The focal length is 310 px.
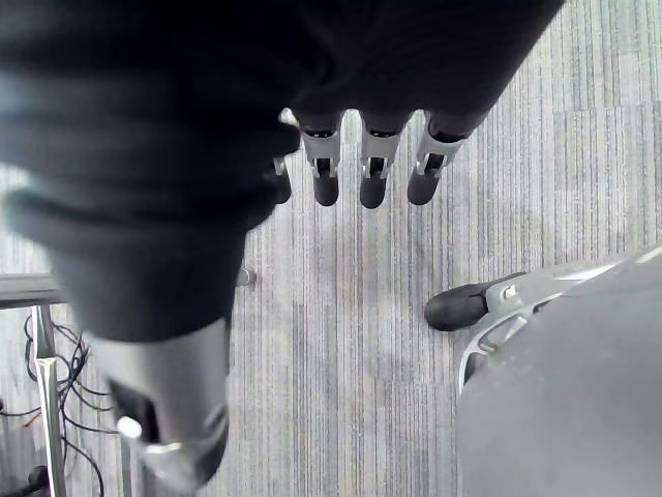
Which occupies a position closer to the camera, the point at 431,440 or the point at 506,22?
the point at 506,22

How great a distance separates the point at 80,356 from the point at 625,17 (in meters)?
1.262

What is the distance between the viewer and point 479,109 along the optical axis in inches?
3.50

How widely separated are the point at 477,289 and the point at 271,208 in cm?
50.7

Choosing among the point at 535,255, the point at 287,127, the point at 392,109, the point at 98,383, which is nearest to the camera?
the point at 287,127

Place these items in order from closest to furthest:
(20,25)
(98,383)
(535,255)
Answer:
1. (20,25)
2. (535,255)
3. (98,383)

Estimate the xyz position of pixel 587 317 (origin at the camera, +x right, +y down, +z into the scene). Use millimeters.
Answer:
(130, 28, 154)

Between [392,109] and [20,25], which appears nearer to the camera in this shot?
[20,25]

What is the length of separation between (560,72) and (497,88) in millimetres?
596

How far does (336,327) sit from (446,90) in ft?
1.801

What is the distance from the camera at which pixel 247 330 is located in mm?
648

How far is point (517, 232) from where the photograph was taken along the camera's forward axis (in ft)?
1.707

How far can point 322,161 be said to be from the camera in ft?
0.503

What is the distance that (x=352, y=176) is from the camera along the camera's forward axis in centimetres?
58.8

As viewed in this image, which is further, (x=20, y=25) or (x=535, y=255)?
(x=535, y=255)

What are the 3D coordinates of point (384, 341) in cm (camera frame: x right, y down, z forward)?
(11.4, 14.8, 57.7)

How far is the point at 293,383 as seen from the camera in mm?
623

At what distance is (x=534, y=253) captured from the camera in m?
0.515

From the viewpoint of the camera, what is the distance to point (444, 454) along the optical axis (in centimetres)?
55.1

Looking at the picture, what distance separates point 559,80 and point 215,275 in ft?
2.172

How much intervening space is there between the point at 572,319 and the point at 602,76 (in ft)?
1.806

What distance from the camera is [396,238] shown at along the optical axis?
0.569 metres

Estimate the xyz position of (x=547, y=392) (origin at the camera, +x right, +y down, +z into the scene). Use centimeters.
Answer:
(11.3, 6.6, 15.7)
